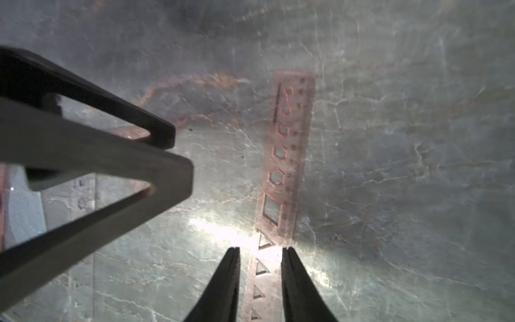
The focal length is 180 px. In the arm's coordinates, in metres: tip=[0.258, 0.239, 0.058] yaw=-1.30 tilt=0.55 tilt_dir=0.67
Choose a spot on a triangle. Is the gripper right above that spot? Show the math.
Triangle: pixel (261, 270)
Where the gripper would land: (273, 228)
Offset right in the image ≈ -0.009 m
Offset up in the image ≈ -0.032 m
Image right, in the arm's axes = (cos(yaw), sin(yaw)) = (cos(-1.30), sin(-1.30)) = (0.267, -0.964)
Image up, in the arm's axes = (-sin(yaw), cos(yaw)) = (0.964, 0.267)
Move = offset right · image right + offset up · image up = -0.009 · (0.267, -0.964) + (-0.032) · (0.964, 0.267) = (-0.033, 0.000) m
Target = tip + move = (0.258, 0.239) + (-0.033, 0.000) = (0.225, 0.239) m
Distance to move = √((-0.033)² + 0.000²) = 0.033 m
Lined up (within 0.02 m)? 0.033 ≥ 0.02, so no
